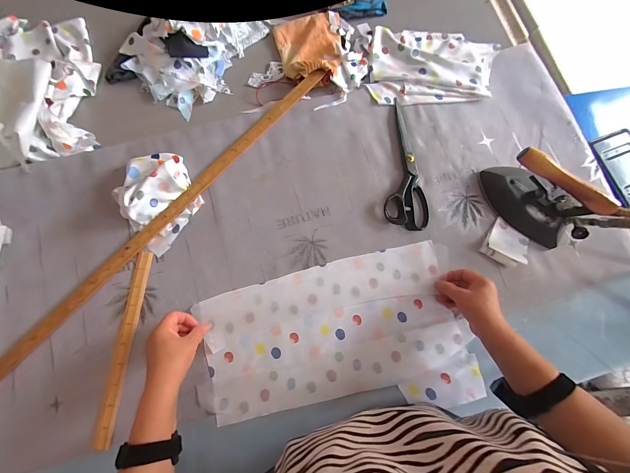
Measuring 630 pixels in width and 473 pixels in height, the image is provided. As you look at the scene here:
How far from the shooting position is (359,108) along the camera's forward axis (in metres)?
0.624

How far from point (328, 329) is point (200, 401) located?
0.845ft

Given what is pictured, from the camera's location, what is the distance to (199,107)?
63.2 centimetres

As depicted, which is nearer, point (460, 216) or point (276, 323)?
point (276, 323)

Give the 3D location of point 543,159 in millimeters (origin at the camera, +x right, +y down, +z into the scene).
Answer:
(397, -134, 486)

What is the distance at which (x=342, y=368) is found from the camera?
506mm

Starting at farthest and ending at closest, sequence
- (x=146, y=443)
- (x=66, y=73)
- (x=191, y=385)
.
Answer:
(x=66, y=73), (x=191, y=385), (x=146, y=443)

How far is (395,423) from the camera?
319 mm

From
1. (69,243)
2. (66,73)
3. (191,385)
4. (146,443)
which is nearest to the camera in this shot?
(146,443)

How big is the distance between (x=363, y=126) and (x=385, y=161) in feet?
0.304

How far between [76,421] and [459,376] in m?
0.683

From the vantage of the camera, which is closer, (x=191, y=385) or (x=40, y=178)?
(x=191, y=385)

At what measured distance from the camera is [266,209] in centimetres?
56.8

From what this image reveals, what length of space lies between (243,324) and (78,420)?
32.6 cm

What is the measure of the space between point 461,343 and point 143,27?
971 mm

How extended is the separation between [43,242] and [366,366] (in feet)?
2.178

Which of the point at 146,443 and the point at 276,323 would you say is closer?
the point at 146,443

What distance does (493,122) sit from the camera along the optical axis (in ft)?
2.058

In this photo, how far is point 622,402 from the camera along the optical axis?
1.337 meters

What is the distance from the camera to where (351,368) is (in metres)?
0.507

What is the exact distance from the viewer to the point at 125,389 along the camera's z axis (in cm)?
49.6

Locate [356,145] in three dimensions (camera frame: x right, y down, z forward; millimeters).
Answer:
(90, -197, 607)

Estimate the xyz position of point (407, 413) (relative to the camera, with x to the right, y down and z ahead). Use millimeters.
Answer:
(108, 208, 329)
